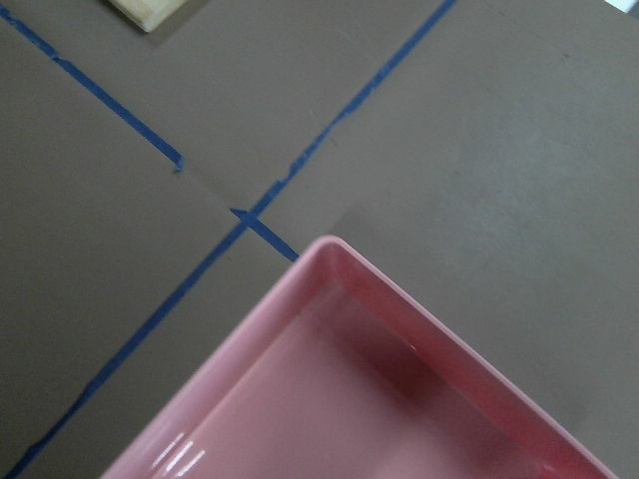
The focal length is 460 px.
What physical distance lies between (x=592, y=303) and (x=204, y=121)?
38.8 cm

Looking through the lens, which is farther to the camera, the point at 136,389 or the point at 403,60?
the point at 403,60

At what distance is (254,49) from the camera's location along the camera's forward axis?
468mm

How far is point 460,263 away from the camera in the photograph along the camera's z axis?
405mm

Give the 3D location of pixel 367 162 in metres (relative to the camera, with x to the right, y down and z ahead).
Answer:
(0.044, -0.071, 0.432)

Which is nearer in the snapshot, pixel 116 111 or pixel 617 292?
pixel 617 292

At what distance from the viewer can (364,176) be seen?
429mm

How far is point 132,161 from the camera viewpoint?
44.1 cm

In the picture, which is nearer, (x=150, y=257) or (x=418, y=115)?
(x=150, y=257)

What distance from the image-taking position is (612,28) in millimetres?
462

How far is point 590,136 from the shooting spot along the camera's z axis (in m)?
0.432

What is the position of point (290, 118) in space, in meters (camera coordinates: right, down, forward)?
(-0.030, -0.116, 0.447)

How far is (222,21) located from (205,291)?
0.281 metres

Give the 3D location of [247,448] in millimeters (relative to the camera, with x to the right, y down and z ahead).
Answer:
(-59, 168, 369)

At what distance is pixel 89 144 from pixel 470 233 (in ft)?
1.214

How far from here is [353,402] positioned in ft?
1.234

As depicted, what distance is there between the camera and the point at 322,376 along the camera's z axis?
1.252 feet

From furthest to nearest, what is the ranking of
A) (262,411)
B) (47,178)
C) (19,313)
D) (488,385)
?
(47,178) > (19,313) > (262,411) > (488,385)

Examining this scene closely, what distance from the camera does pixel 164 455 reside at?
36.1 cm

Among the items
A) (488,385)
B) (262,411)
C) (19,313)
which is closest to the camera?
(488,385)

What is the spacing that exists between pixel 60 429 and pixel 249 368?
0.537 feet

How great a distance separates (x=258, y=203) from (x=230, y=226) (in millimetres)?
33

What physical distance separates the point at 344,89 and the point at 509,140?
6.46 inches
